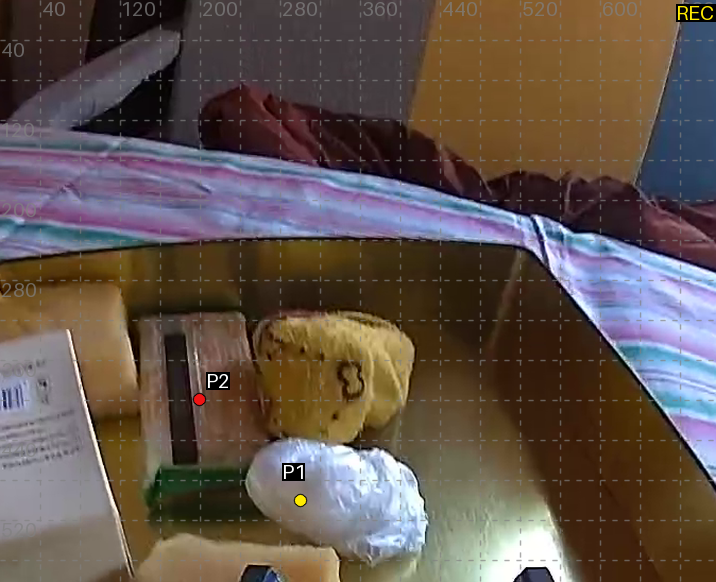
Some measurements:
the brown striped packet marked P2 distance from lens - 258 mm.
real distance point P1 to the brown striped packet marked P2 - 76 mm.
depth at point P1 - 203 mm.
